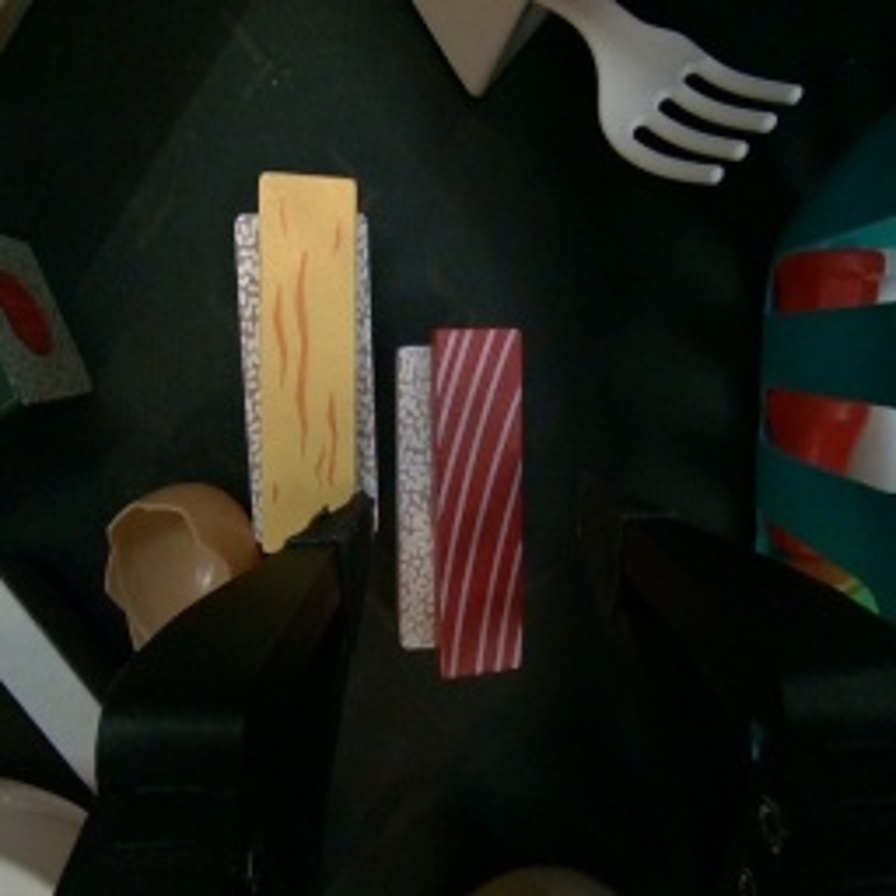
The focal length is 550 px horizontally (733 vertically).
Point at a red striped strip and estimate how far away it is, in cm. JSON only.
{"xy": [477, 376], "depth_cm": 15.4}
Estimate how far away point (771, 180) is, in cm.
19.3
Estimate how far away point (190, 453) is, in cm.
17.2
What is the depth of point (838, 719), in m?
0.071
